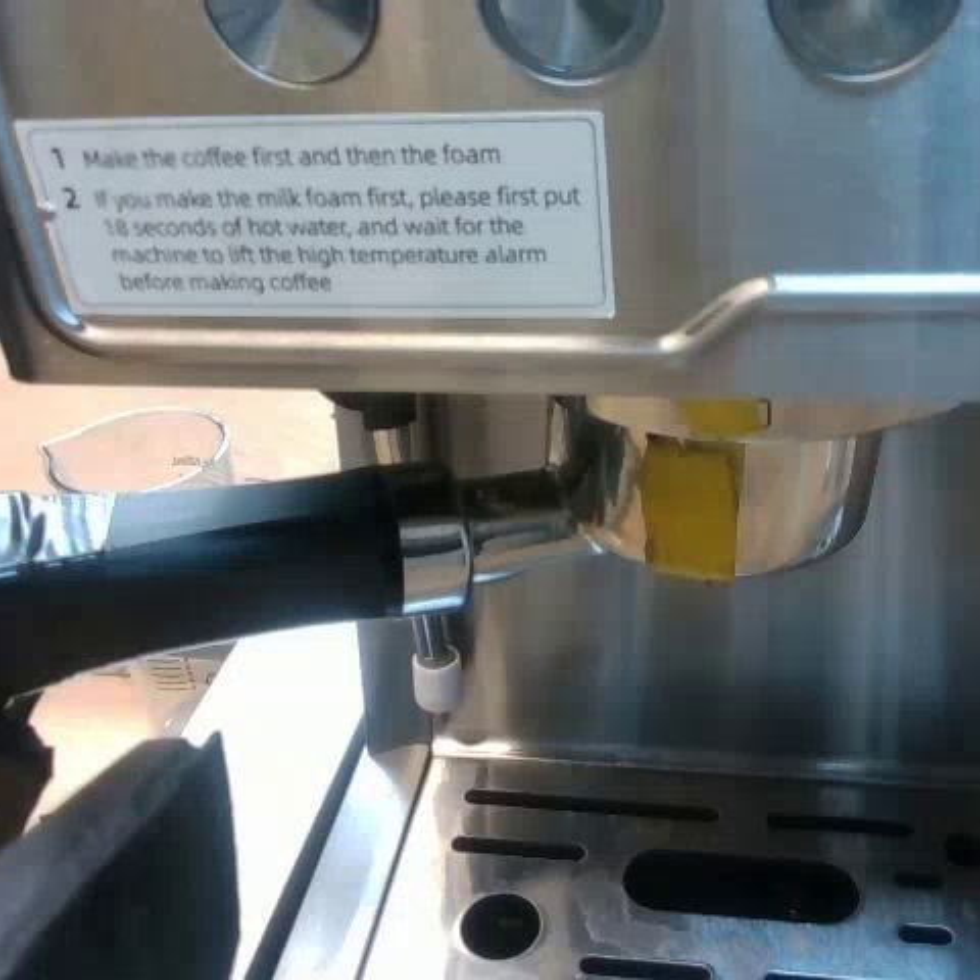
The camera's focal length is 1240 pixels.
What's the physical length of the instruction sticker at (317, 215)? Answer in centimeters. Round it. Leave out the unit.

7

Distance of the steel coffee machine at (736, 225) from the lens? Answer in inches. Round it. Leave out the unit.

6

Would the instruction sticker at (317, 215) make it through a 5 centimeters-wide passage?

yes

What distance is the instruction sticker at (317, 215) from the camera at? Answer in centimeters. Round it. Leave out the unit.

15

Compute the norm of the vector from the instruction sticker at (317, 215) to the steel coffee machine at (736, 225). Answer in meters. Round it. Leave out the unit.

0.05

